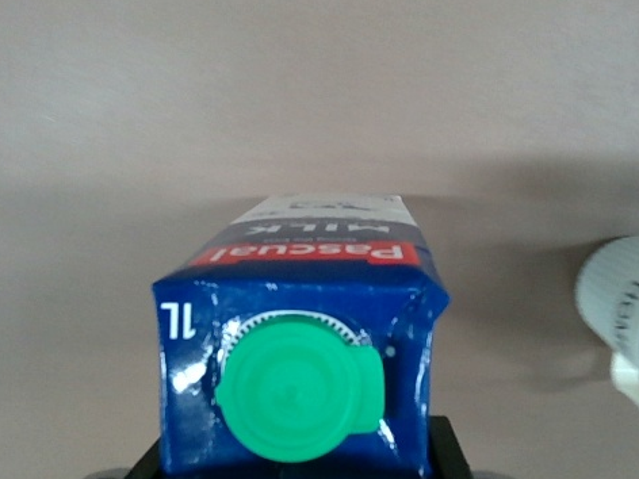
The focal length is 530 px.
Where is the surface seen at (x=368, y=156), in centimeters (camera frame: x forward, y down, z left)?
(35.6, -5.6, -3.4)

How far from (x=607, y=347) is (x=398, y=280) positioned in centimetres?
32.3

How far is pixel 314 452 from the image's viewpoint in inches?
4.25

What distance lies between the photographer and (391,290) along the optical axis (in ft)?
0.361

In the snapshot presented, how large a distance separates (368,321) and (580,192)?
0.960 ft

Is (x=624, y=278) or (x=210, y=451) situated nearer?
(x=210, y=451)

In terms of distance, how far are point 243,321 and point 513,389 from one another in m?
0.324

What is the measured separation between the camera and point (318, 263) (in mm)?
122

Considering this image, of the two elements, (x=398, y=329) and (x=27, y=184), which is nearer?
(x=398, y=329)

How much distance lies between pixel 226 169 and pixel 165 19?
0.342ft

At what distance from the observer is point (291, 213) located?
0.664ft

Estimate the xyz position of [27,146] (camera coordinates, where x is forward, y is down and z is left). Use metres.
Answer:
(0.378, -0.065, 0.204)

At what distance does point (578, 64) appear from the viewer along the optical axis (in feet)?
1.091

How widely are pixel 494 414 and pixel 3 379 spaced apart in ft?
1.250

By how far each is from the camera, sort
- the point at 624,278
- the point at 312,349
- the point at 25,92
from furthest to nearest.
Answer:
the point at 25,92 > the point at 624,278 > the point at 312,349

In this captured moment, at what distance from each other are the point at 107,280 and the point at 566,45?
1.164ft

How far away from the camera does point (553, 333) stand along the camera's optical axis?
366 mm

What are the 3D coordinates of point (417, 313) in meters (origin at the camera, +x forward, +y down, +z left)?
(0.110, 0.016, -0.021)

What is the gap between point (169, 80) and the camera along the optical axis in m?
0.360

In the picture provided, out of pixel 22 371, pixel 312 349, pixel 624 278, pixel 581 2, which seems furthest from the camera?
pixel 22 371

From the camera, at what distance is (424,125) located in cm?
34.9

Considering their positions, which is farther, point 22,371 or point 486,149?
point 22,371

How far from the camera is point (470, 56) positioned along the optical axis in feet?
1.110
